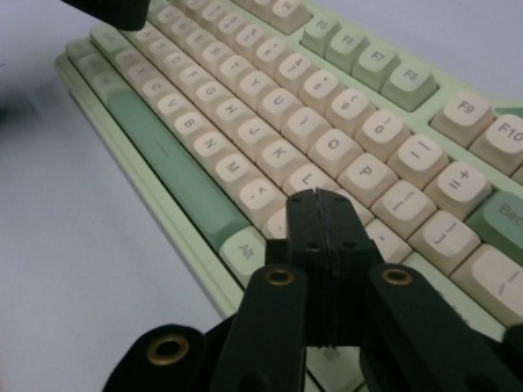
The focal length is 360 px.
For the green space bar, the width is 1.7 cm.
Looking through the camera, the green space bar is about 14.6 cm away.
